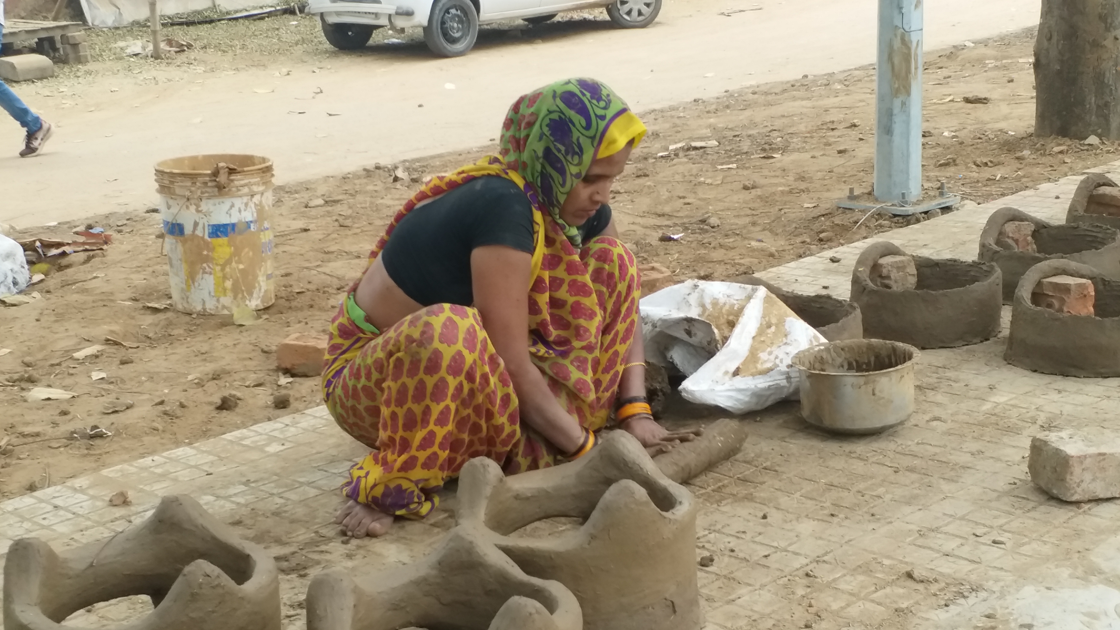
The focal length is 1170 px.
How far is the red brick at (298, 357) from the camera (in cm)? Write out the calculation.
Edge pixels: (276, 352), (325, 352)
Real size ~ 20.6 cm
Size in the image = 325 - 276 = 49 px
Distance from the camera = focal length * real size / size in the image = 1170 * 20.6 / 49 = 491.9 cm
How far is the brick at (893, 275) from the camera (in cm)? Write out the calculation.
Edge pixels: (870, 273), (916, 273)
Real size ~ 17.8 cm
Size in the image = 916 - 870 = 46 px
Distance from the camera = focal length * real size / size in the image = 1170 * 17.8 / 46 = 452.7 cm
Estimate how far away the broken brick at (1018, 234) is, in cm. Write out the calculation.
Edge pixels: (995, 242), (1035, 242)
Real size ~ 16.3 cm
Size in the image = 1035 - 995 = 40 px
Distance from the camera = focal length * real size / size in the image = 1170 * 16.3 / 40 = 476.8 cm
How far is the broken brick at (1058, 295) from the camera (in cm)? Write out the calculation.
Edge pixels: (1033, 288), (1095, 300)
Real size ~ 21.7 cm
Size in the image = sqrt((1095 - 1033)**2 + (300 - 288)**2) = 63 px
Distance from the camera = focal length * real size / size in the image = 1170 * 21.7 / 63 = 403.0 cm
